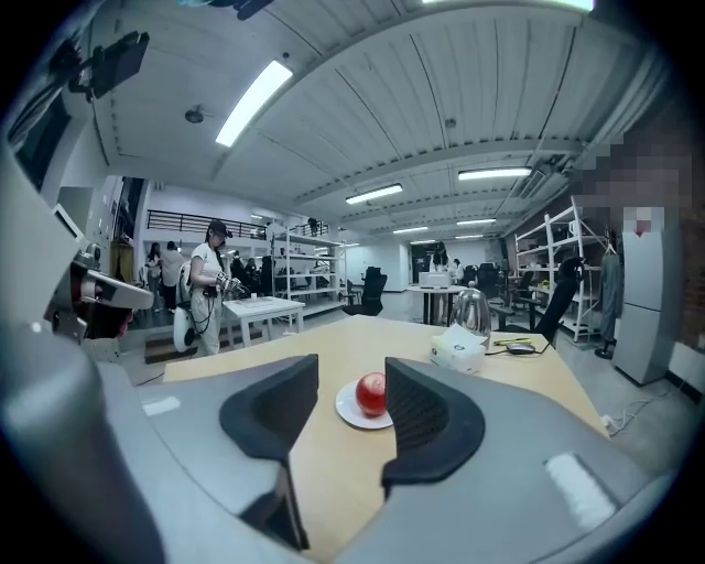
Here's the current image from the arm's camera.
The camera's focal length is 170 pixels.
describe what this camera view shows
A gripper's two dark-padded fingers reach over a light wood table with a red apple on a white plate, in a big workshop-like room with shelves, chairs and people in the background.

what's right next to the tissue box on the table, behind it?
a shiny metal kettle

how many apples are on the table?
There is one apple on the table.

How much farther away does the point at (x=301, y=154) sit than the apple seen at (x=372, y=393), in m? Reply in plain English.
Relative to the camera, the point at (x=301, y=154) is deeper than the apple seen at (x=372, y=393) by 1.87 m.

